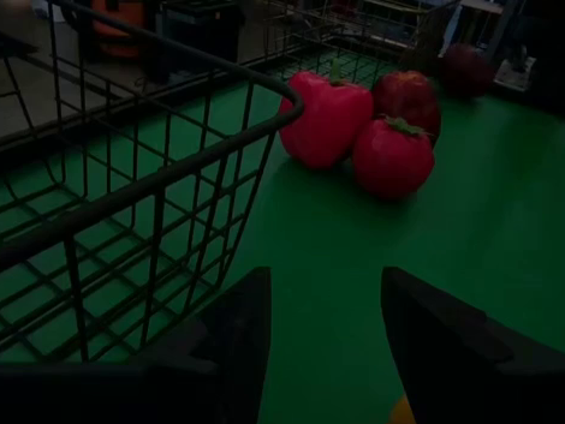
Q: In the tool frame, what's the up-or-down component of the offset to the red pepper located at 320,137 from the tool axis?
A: 0.9 centimetres up
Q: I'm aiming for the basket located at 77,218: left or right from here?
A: Left
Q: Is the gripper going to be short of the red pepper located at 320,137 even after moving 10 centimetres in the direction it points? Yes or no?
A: Yes
